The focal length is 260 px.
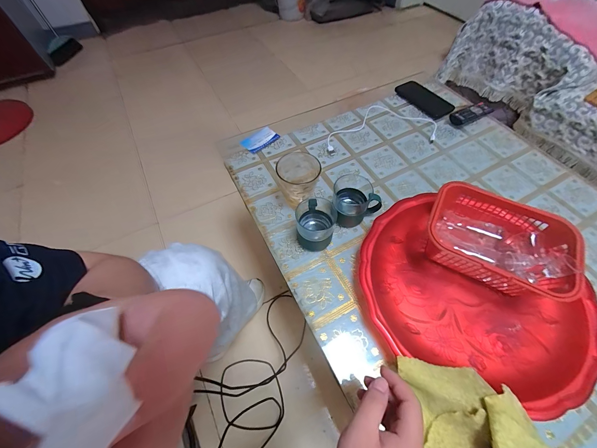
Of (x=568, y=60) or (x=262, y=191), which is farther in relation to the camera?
(x=568, y=60)

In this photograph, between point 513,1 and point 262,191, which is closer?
point 262,191

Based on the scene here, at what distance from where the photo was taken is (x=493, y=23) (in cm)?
90.0

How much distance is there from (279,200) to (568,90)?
1.006 meters

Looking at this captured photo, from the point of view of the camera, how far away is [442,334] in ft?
1.333

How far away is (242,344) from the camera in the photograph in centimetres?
82.1

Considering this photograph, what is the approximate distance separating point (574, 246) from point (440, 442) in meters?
0.353

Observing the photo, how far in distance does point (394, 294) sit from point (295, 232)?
213mm

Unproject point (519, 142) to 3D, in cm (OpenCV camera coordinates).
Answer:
(56.5, -20.8, 65.2)

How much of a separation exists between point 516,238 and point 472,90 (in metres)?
0.896

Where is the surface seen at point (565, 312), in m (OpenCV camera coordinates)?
(0.431, 0.143, 0.413)

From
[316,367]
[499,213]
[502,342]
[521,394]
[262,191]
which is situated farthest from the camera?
[316,367]

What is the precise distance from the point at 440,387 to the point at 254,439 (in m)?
0.572

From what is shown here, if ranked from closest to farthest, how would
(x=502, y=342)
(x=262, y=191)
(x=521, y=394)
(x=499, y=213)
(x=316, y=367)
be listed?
(x=521, y=394), (x=502, y=342), (x=499, y=213), (x=262, y=191), (x=316, y=367)

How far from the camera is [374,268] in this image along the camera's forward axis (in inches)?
18.02

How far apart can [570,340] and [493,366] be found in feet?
0.413

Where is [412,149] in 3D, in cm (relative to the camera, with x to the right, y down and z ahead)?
(28.4, -18.5, 63.7)

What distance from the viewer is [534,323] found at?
412 mm

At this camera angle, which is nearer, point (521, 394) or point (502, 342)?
point (521, 394)

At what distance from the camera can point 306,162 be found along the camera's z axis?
53.3 centimetres

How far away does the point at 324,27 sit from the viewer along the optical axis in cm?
202.8

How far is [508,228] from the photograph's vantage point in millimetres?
458

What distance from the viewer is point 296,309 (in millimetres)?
850
